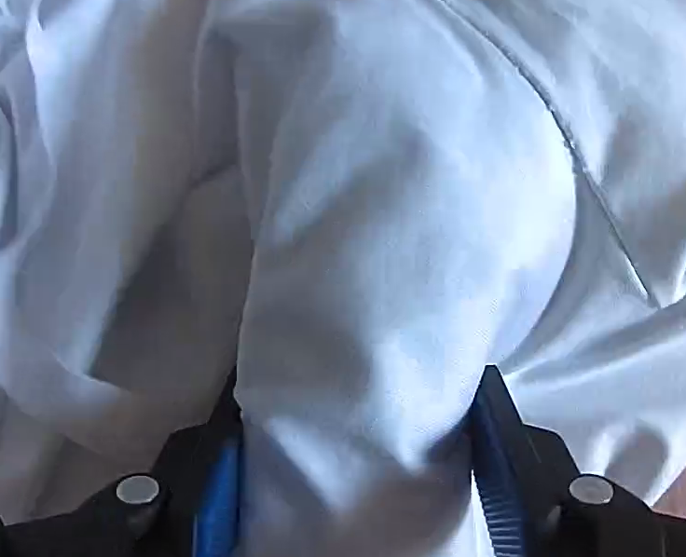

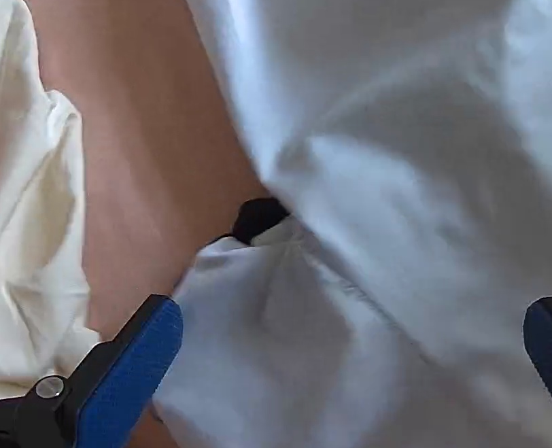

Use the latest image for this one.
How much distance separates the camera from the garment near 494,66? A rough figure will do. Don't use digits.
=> fourteen centimetres
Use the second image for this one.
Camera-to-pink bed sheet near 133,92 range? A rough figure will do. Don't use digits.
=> eighteen centimetres
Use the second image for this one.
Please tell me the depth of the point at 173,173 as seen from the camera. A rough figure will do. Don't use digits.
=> sixteen centimetres
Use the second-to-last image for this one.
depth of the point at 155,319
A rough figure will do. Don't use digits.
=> fifteen centimetres
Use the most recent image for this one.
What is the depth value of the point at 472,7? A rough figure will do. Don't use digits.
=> fourteen centimetres
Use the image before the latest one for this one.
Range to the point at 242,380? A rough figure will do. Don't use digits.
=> ten centimetres
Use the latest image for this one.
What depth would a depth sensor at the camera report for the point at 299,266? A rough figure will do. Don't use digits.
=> fifteen centimetres
